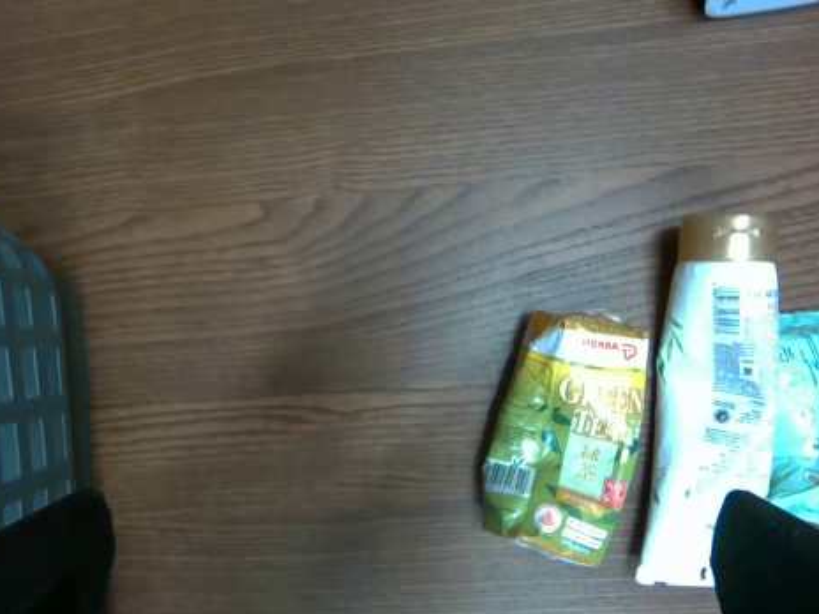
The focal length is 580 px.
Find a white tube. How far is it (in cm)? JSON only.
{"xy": [715, 362], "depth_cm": 30.9}
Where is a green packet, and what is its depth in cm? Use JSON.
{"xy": [560, 464], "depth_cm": 31.1}
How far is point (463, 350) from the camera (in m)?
0.35
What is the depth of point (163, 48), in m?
0.38
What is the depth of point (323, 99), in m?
0.37
